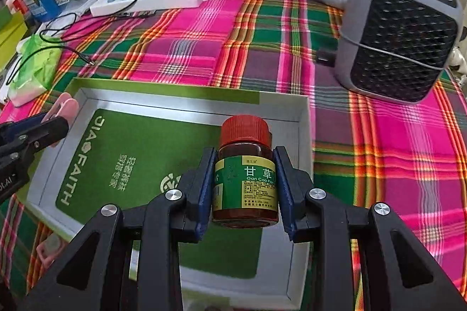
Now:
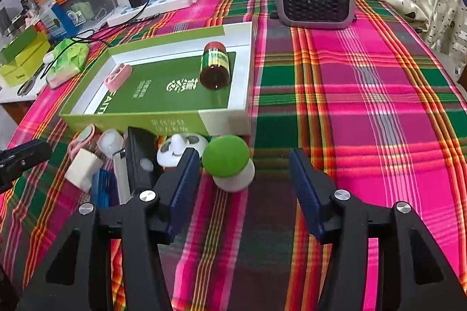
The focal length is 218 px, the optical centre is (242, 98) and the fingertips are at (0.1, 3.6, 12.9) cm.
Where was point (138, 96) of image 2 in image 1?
[117, 186]
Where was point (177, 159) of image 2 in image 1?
out of view
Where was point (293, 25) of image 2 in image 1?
[353, 90]
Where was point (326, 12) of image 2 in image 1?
[406, 88]
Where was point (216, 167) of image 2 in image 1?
out of view
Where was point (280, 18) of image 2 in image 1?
[338, 73]
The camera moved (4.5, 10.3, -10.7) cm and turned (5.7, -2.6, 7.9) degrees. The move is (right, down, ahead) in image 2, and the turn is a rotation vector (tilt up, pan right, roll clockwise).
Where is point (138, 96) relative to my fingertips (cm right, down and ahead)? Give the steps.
Match in image 1: (117, 186)
Lens distortion: too large to triangulate
Depth by eye: about 25.0 cm
Right of the camera: about -12.9 cm
Down from the camera: about -0.3 cm
From the fingertips = (right, down, depth) - fingertips = (-12.9, -0.3, 25.0) - (0.1, 3.6, 12.9) = (-13.0, -3.9, 12.1) cm
Would closing now pinch that exact spot? no
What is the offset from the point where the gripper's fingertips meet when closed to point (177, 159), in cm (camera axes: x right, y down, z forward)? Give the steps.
Match in image 1: out of view, so can't triangulate
Depth by eye: about 15.7 cm
Right of the camera: about -5.0 cm
Down from the camera: about 4.7 cm
From the fingertips = (right, down, depth) - fingertips = (-5.0, 4.7, 15.7) - (0.1, 3.6, 12.9) = (-5.1, 1.1, 2.8) cm
Would closing now pinch that exact spot? no
